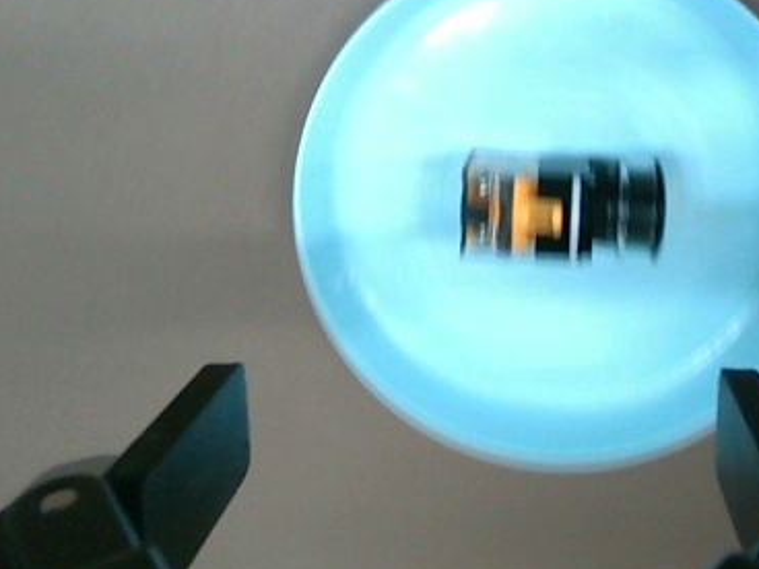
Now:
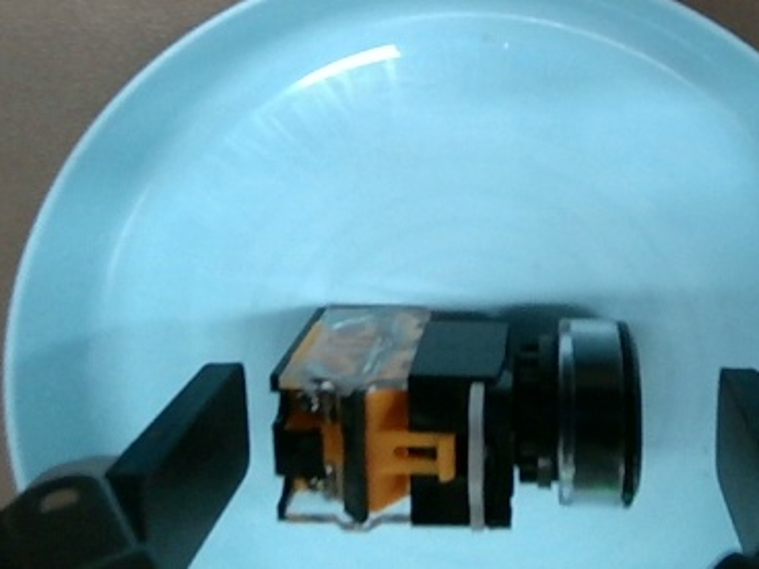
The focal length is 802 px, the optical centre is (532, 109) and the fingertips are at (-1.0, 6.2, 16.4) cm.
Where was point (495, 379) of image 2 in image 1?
[586, 177]
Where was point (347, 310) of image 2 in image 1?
[489, 150]
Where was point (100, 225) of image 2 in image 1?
[343, 104]
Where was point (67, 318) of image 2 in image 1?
[325, 151]
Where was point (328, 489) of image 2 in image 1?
[488, 236]
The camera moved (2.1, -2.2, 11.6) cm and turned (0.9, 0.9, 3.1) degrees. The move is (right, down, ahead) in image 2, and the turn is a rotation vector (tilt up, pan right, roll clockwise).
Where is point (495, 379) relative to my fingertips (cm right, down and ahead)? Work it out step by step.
Match in image 1: (586, 177)
Lens distortion: small
With the camera's turn undone = (586, 177) rotated by (-0.9, -0.9, -3.1) degrees = (577, 187)
Parallax in y = 187 - 379 = -192 px
Pixels from centre = 187 - 109 = 78 px
Depth = (focal length × move down - pixels from centre × move ahead) / parallax = (802 × (-2.2) - 78 × 11.6) / (-192) = (-1764.4 - 904.8) / (-192) = -2669.2 / (-192) = 13.9 cm
Right of the camera = (x - centre x) × depth / focal length = (495 - 532) × 13.9 / 802 = -0.6 cm
Down from the camera = (y - centre y) × depth / focal length = (379 - 109) × 13.9 / 802 = 4.7 cm
Offset = (right, down, depth) - fingertips = (-0.6, 4.7, 13.9) - (-1.0, 6.2, 16.4) = (0.4, -1.5, -2.5) cm
Between the fingers? maybe
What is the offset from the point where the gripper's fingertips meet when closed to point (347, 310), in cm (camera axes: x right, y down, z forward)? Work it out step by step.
Match in image 1: (489, 150)
Lens distortion: small
With the camera's turn undone = (489, 150) rotated by (-0.9, -0.9, -3.1) degrees = (479, 165)
Parallax in y = 165 - 310 = -145 px
Pixels from centre = 165 - 109 = 56 px
Depth = (focal length × move down - pixels from centre × move ahead) / parallax = (802 × (-2.2) - 56 × 11.6) / (-145) = (-1764.4 - 649.6) / (-145) = -2414 / (-145) = 16.6 cm
Right of the camera = (x - centre x) × depth / focal length = (347 - 532) × 16.6 / 802 = -3.8 cm
Down from the camera = (y - centre y) × depth / focal length = (310 - 109) × 16.6 / 802 = 4.2 cm
Offset = (right, down, depth) - fingertips = (-3.8, 4.2, 16.6) - (-1.0, 6.2, 16.4) = (-2.8, -2.0, 0.2) cm
Between the fingers? no
